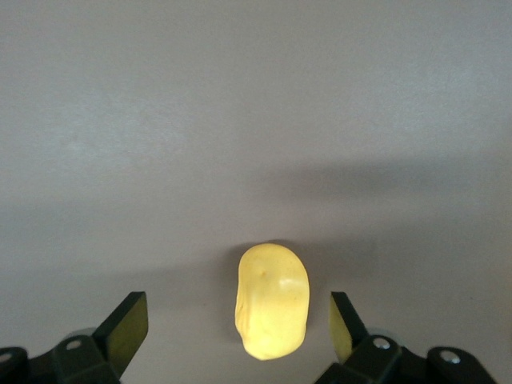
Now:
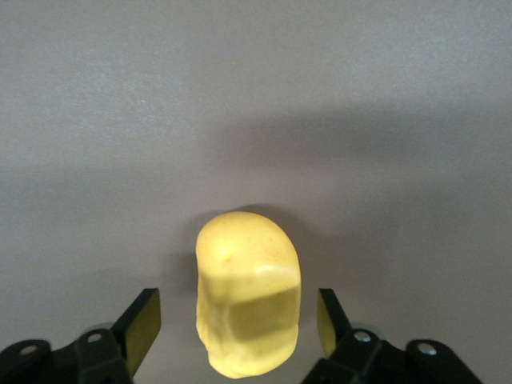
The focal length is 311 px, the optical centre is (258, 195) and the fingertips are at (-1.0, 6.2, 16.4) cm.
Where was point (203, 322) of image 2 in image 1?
[242, 317]
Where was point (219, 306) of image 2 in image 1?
[255, 306]
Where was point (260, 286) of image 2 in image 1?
[283, 293]
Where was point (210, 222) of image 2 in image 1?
[251, 249]
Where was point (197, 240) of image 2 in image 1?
[240, 260]
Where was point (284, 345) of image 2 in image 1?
[297, 335]
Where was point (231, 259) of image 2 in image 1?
[265, 274]
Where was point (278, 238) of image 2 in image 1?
[295, 261]
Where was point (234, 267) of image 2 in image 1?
[266, 279]
